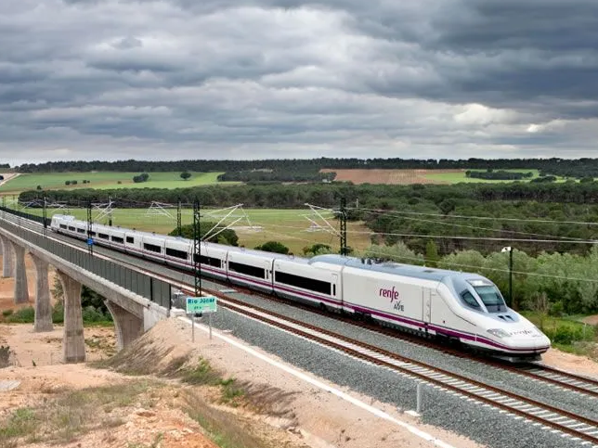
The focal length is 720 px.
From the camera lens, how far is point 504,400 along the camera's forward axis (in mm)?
21267

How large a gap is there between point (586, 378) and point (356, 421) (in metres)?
8.69

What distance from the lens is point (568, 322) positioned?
165 feet

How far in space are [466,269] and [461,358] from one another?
4240cm

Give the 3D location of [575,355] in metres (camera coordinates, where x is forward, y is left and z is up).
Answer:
(29.67, -11.34, -5.42)

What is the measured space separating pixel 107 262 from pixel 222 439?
32.4 metres

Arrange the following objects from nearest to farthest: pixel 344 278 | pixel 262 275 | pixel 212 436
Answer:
pixel 212 436
pixel 344 278
pixel 262 275

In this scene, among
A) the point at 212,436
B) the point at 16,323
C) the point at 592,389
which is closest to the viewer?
the point at 212,436

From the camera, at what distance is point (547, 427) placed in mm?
18782

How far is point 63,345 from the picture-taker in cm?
5951

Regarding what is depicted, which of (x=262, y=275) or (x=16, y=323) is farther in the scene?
(x=16, y=323)

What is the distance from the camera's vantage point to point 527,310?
61.4m

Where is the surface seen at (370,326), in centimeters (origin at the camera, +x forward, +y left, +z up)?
(3311, -330, -473)

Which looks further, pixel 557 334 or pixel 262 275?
pixel 262 275

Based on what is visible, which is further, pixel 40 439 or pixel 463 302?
pixel 463 302

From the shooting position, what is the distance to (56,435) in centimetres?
1828

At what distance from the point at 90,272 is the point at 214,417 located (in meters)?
35.5

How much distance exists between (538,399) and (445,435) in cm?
424

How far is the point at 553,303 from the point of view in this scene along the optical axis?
61307mm

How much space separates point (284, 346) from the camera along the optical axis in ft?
95.7

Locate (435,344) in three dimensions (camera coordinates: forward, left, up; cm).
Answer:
(2896, -549, -484)

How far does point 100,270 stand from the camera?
50.6 metres

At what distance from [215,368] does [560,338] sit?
1763 centimetres
